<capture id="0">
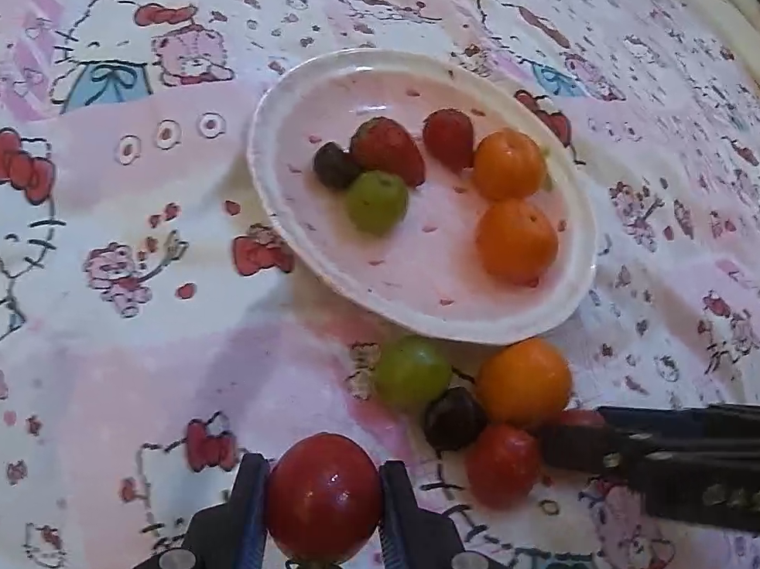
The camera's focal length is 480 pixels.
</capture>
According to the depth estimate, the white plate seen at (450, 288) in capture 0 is 0.230 meters from the camera.
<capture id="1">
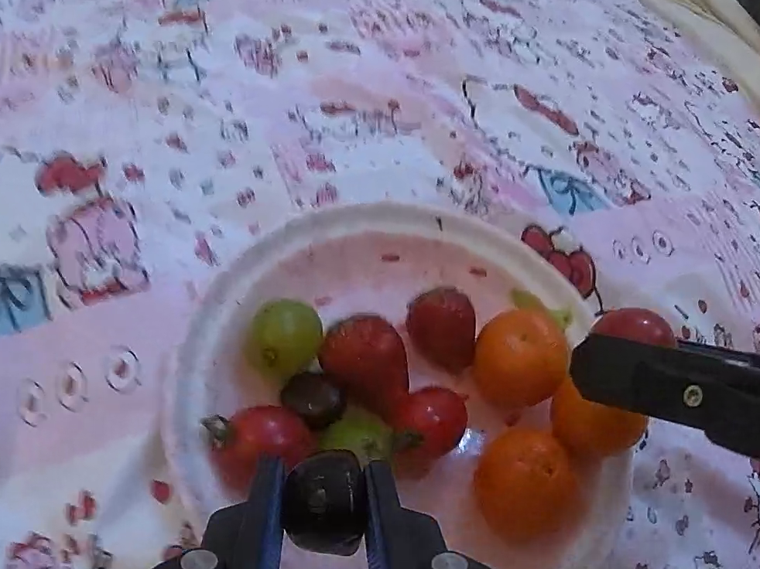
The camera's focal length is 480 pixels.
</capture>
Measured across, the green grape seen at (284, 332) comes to 0.028 meters.
